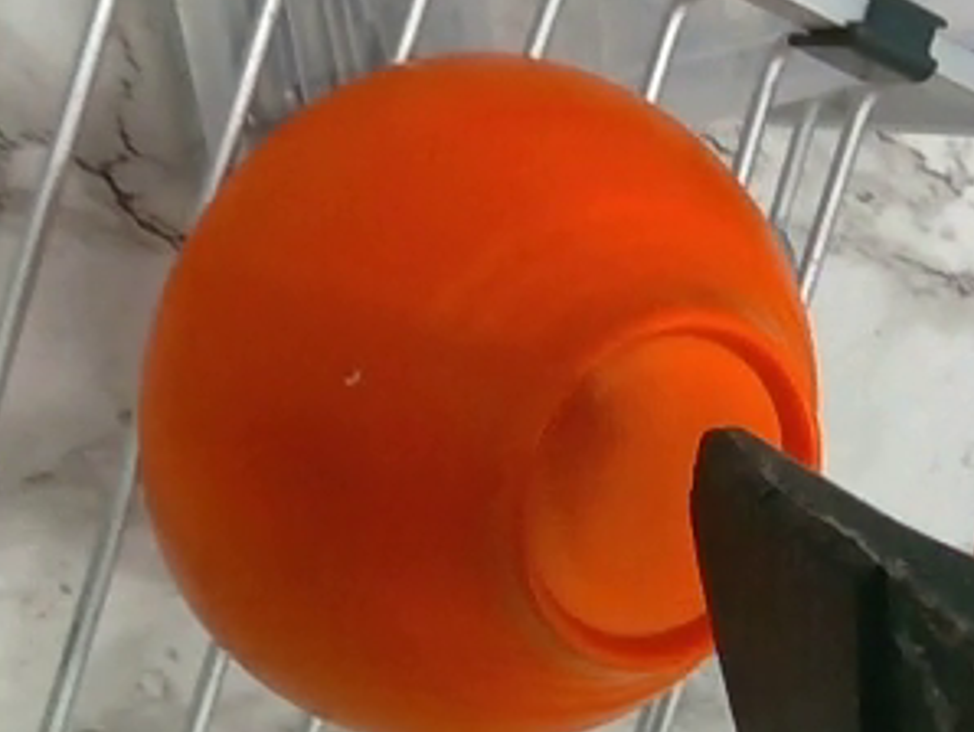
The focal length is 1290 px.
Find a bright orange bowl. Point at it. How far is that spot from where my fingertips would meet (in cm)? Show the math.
Where the fingertips would meet: pixel (332, 458), depth ≈ 14.9 cm
Bright orange bowl: pixel (439, 380), depth ≈ 16.0 cm
Forward = object depth − fingertip depth = 16.0 − 14.9 = 1.1 cm
Right of the fingertips ≈ 1.3 cm
Down from the fingertips ≈ -0.8 cm
Distance = √(forward² + right² + down²) = √(1.1² + 1.3² + (-0.8)²) = 1.9 cm
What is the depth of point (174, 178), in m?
0.240
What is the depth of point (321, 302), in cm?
16.8
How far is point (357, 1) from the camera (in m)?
0.216
